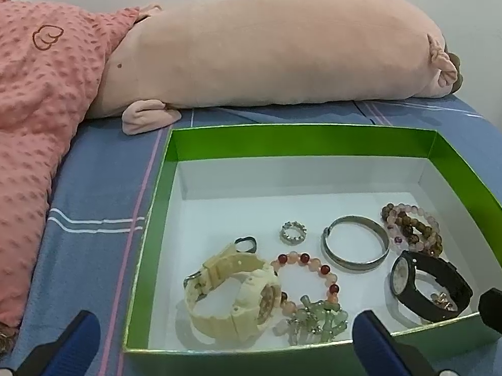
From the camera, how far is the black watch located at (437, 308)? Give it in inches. About 7.1 in.
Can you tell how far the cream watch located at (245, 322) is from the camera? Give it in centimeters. About 18.1 cm.
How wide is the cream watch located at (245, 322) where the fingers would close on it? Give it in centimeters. About 6.2 cm.
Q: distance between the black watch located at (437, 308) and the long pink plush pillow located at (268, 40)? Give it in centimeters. About 38.3 cm.
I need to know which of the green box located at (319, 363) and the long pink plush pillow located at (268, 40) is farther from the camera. The long pink plush pillow.
